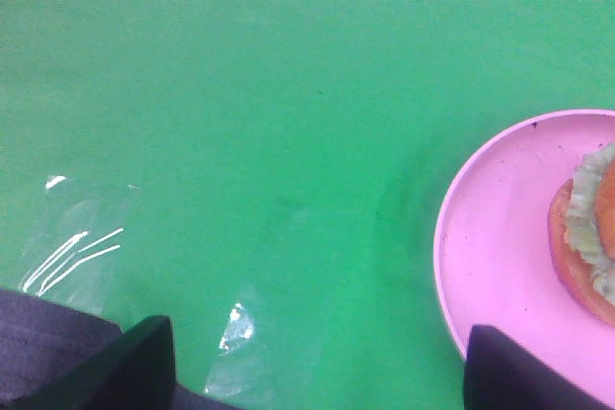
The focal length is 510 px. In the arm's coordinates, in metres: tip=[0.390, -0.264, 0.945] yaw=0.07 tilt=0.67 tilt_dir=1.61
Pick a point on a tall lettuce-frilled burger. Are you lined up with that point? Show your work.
Tall lettuce-frilled burger: pixel (607, 244)
Spot straight below the gripper: (311, 372)
Offset right in the picture ≈ 0.142 m
Offset up in the picture ≈ 0.059 m
Picture right, in the arm's axes = (cos(yaw), sin(yaw)) = (cos(0.07), sin(0.07)) = (0.998, 0.070)
Picture up, in the arm's axes = (-sin(yaw), cos(yaw)) = (-0.070, 0.998)
Move = offset right × picture right + offset up × picture up = 0.142 × (0.998, 0.070) + 0.059 × (-0.070, 0.998) = (0.138, 0.069) m
Goal = tip + move = (0.390, -0.264) + (0.138, 0.069) = (0.528, -0.195) m
Length of the move = √(0.138² + 0.069²) = 0.154 m
Lined up (within 0.02 m)? 0.154 ≥ 0.02, so no
